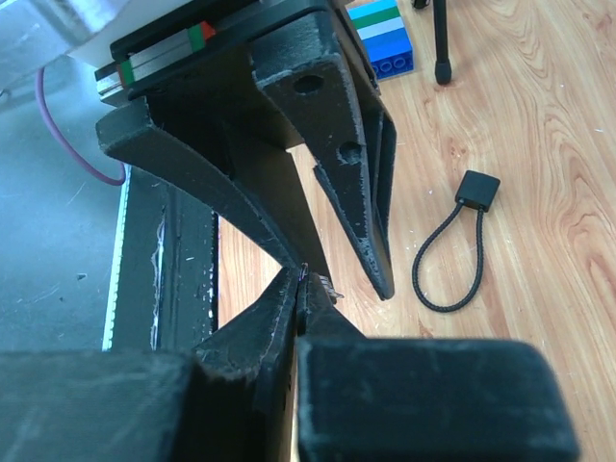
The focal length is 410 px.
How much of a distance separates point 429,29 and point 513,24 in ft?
0.316

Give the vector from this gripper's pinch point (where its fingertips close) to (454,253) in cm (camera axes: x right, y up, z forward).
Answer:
(14.3, -0.4, 24.2)

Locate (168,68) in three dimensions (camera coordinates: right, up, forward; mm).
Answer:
(-37, 44, 111)

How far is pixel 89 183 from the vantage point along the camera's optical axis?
55.3cm

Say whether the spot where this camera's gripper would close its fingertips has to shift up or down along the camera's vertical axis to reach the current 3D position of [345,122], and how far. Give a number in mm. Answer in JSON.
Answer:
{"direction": "up", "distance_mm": 49}

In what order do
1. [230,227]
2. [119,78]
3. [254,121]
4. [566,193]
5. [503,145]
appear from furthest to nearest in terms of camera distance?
[230,227] > [503,145] > [566,193] > [254,121] > [119,78]

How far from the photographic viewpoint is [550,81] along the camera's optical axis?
437mm

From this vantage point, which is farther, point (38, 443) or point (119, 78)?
point (119, 78)

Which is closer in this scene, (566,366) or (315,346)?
(315,346)

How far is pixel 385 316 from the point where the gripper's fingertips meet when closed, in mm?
257

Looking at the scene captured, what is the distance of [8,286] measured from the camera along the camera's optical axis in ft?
1.708

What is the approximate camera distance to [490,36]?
480mm

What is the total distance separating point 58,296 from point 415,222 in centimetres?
42.1

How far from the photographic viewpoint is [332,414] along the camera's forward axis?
3.1cm

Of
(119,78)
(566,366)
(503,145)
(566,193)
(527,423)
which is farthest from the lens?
(503,145)

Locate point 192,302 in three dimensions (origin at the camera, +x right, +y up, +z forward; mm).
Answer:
(-124, -77, 446)

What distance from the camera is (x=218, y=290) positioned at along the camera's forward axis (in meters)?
0.443

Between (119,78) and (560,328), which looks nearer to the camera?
(119,78)

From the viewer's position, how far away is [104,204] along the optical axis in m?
0.532

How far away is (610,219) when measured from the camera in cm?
36.5

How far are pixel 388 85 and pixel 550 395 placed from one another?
1.644 feet

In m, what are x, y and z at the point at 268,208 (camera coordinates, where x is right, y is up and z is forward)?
(-0.015, 0.009, 0.155)

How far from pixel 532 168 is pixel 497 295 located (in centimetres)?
13.7

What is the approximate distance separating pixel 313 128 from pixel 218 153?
37mm

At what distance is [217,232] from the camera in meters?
0.473

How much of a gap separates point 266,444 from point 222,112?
10.5 cm

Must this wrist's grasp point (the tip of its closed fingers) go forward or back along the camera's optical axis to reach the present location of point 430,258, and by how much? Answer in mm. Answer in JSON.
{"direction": "forward", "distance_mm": 246}
